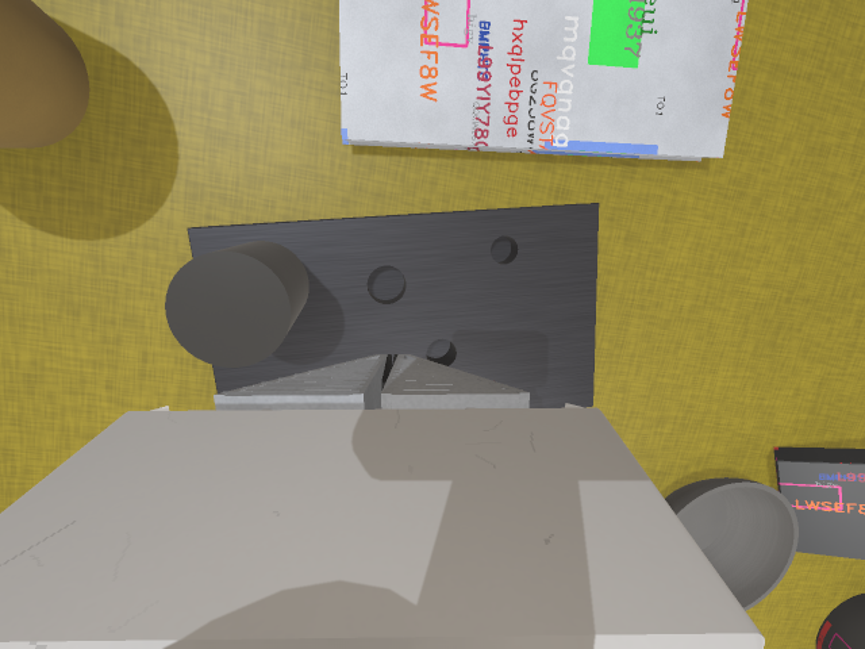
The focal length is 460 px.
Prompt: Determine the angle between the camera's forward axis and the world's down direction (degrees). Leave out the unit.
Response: 16

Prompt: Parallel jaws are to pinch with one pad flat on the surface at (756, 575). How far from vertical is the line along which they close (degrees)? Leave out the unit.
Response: 65

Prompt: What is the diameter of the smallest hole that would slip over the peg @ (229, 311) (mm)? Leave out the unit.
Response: 40

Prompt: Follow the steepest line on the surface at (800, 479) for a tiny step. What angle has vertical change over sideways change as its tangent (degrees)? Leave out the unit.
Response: 37

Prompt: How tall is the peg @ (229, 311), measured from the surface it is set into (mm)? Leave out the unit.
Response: 60

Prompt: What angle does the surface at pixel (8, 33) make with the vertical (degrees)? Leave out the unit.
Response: 8

